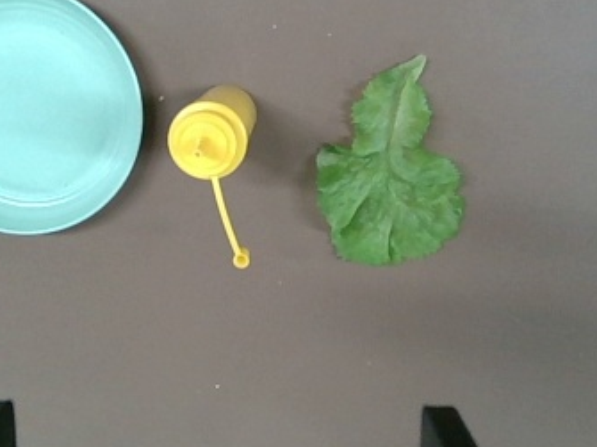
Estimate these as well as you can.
Q: Does the mint-green plate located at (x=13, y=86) appear on the left or right relative to the tool tip? Answer in JSON.
A: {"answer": "left"}
Q: Does the yellow squeeze bottle appear on the left or right relative to the tool tip? Answer in JSON.
A: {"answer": "left"}
Q: Does the leaf appear on the left or right relative to the tool tip? Answer in JSON.
A: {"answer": "right"}
Q: Would the hand remain short of the yellow squeeze bottle following a 150 mm forward move along its axis? Answer in JSON.
A: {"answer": true}
Q: wrist camera vertical offset from the gripper's centerline to the yellow squeeze bottle
Measure in mm. Answer in JSON. Count down as positive.
A: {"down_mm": -55}
Q: If the end effector travels 300 mm straight along where it's pointed, does it stop short of the leaf? Answer in JSON.
A: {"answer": true}
Q: Report the depth value at the mint-green plate. Measure in mm. Answer in JSON.
A: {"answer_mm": 545}
